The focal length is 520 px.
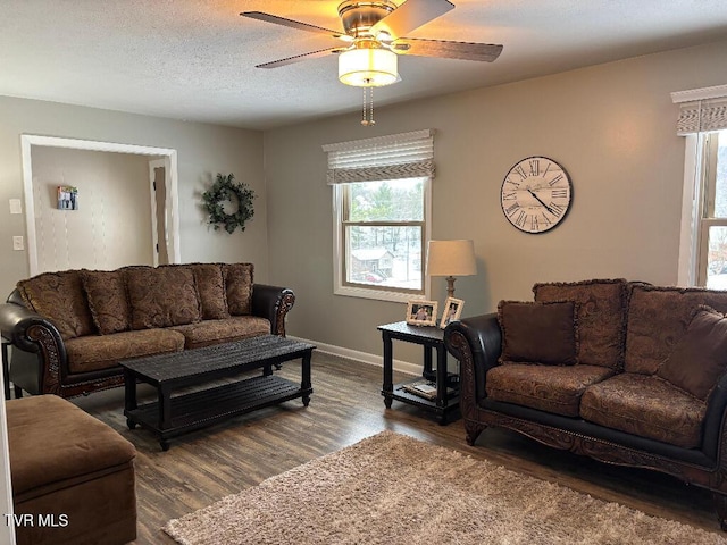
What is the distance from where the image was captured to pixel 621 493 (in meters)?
2.64

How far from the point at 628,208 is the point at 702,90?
804mm

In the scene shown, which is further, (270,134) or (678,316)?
(270,134)

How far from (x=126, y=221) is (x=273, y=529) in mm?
5409

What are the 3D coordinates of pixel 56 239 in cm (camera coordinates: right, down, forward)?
(-364, -40, 621)

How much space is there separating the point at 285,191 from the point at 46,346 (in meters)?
3.06

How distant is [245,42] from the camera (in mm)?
3078

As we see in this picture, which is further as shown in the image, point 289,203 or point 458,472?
point 289,203

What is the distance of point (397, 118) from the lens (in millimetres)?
4793

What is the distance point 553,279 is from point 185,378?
8.77 ft

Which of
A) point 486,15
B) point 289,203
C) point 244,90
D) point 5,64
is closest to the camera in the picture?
point 486,15

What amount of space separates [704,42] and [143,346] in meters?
4.28

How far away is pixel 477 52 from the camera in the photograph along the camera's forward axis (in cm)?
249

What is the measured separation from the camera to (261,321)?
15.8ft

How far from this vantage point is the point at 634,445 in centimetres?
257

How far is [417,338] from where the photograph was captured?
12.2 feet

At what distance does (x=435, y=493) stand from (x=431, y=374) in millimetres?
1631

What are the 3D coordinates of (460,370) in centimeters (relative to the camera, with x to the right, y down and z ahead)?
(61, 61, 328)

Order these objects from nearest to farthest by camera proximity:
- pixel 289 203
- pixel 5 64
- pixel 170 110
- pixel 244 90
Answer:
pixel 5 64 → pixel 244 90 → pixel 170 110 → pixel 289 203

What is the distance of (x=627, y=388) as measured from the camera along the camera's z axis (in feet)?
9.02

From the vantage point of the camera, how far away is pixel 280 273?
6.15 metres

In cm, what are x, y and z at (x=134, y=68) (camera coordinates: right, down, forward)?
(-157, -140, 359)

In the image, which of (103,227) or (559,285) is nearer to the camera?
(559,285)
